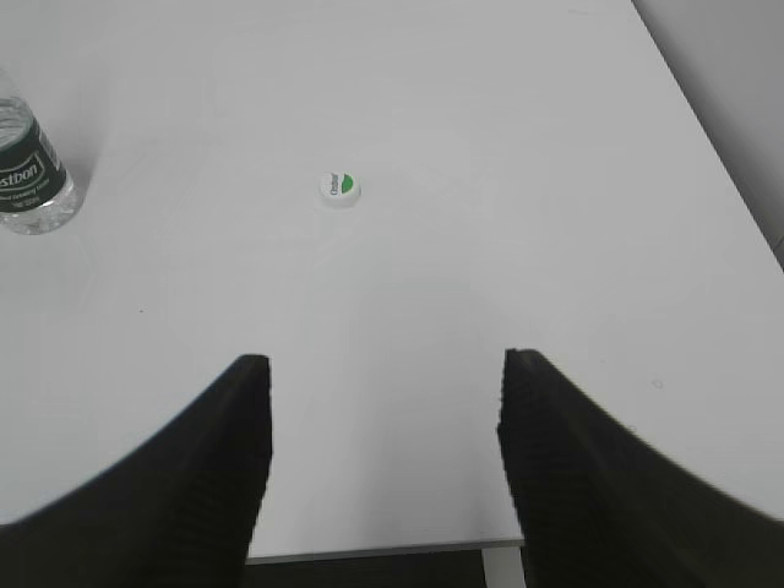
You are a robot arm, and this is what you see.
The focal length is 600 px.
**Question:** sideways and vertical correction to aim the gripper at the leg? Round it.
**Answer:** 3 inches right and 8 inches down, then it's aligned.

